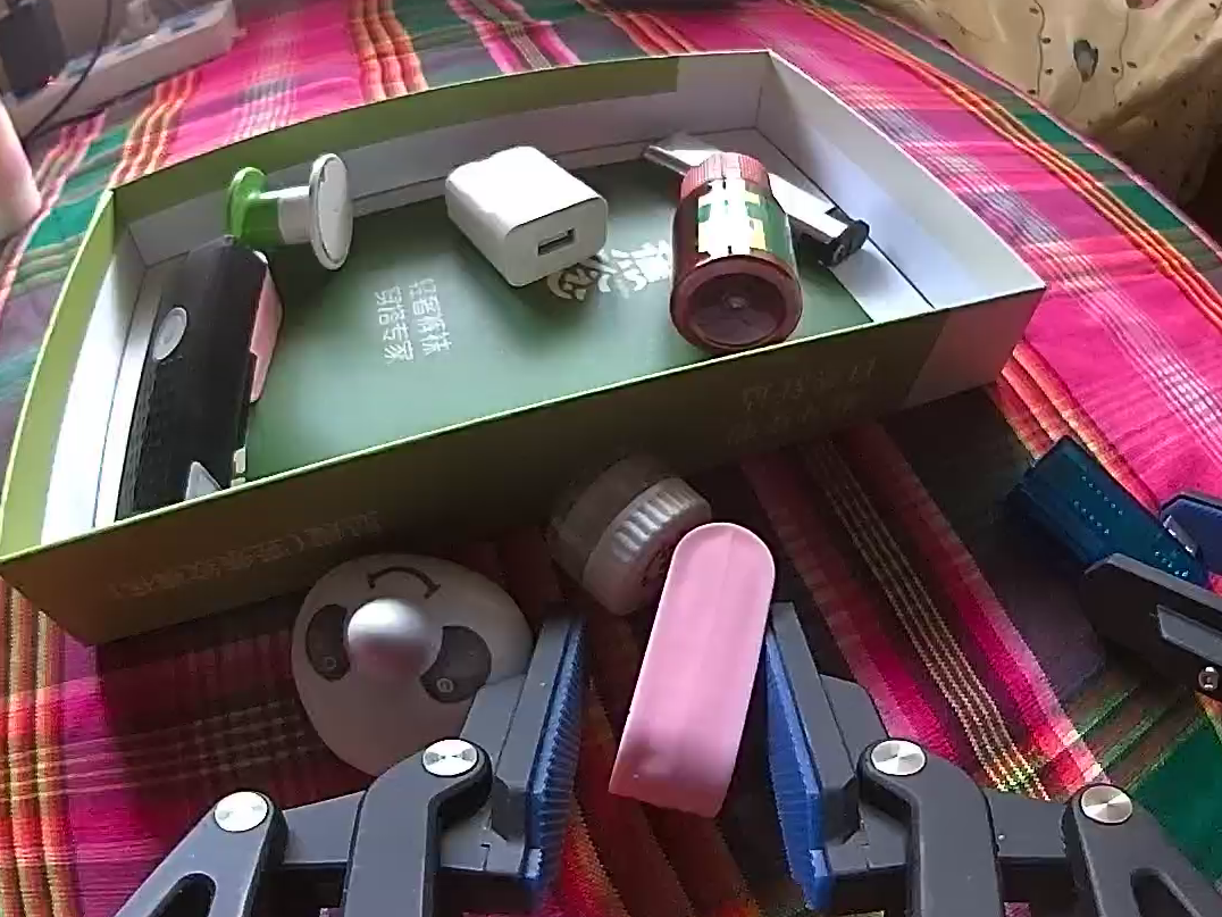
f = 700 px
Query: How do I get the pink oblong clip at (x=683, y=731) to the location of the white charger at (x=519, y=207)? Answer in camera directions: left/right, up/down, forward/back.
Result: Left: 0.041 m, then up: 0.105 m, then forward: 0.078 m.
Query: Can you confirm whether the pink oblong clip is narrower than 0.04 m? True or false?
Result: True.
